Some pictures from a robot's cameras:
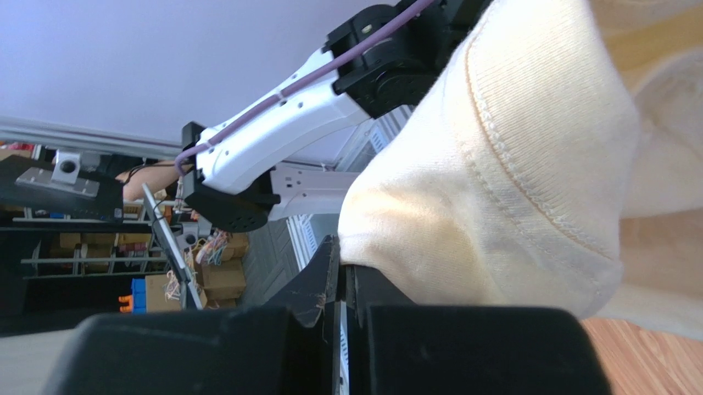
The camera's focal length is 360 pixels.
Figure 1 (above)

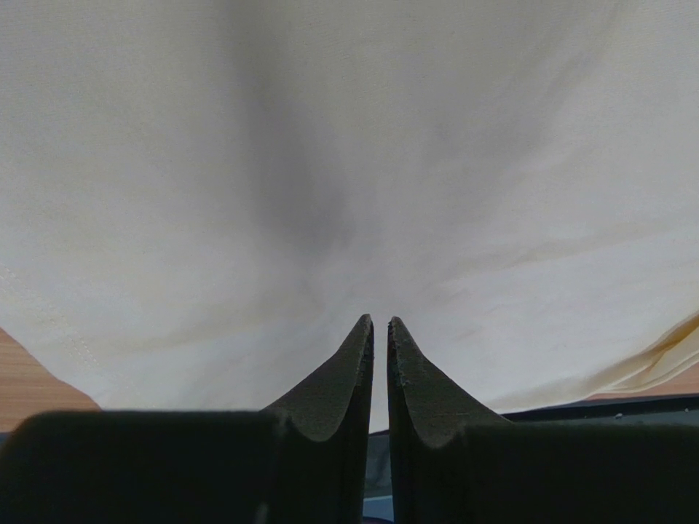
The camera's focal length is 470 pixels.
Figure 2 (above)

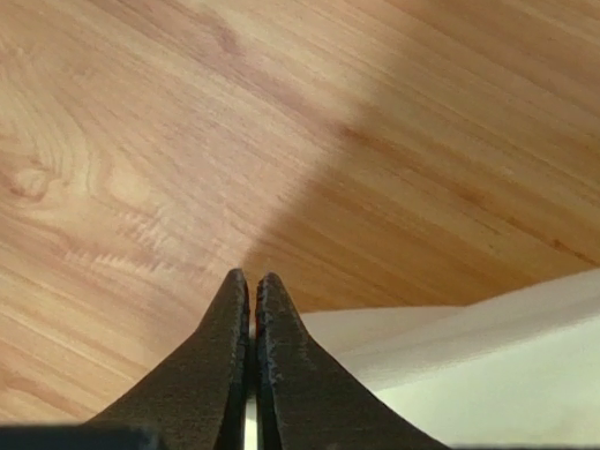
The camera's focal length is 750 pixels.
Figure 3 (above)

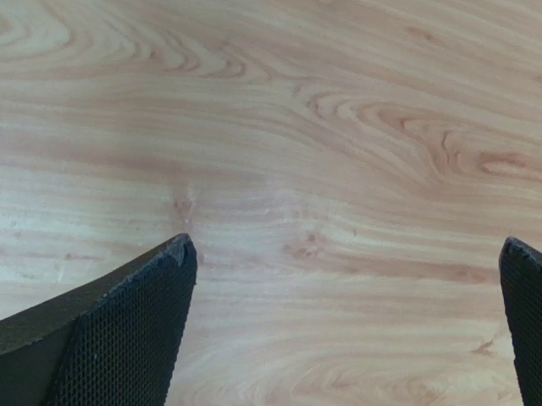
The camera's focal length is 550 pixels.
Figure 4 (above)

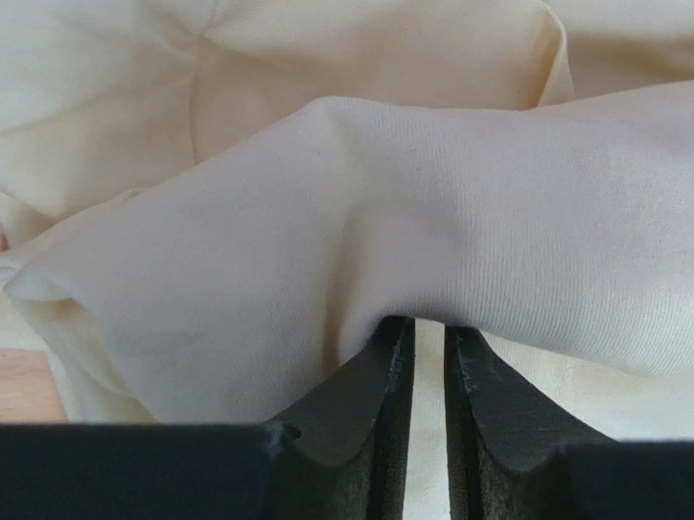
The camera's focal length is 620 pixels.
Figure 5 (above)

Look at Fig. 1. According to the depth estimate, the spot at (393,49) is 10.9in from the camera.
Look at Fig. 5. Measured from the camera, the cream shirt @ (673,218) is 4.5in away.
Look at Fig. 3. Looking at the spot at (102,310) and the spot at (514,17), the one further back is the spot at (102,310).
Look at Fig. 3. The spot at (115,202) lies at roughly 12.0in from the camera.
